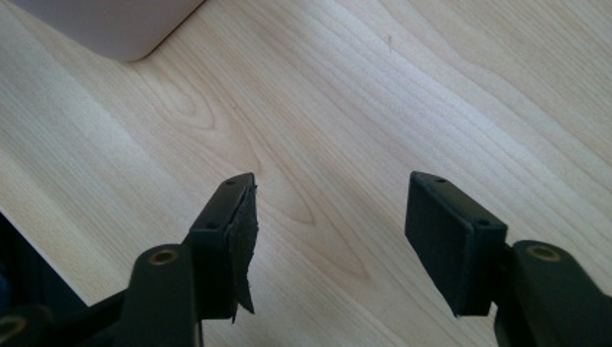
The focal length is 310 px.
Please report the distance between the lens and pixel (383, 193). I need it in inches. 6.6 in
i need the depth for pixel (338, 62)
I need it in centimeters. 17.3 cm
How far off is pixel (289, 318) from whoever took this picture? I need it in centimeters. 16.7 cm
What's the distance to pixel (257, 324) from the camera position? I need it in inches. 6.6 in
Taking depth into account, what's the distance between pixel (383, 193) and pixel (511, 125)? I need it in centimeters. 7.8 cm
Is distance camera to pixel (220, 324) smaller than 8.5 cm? nope
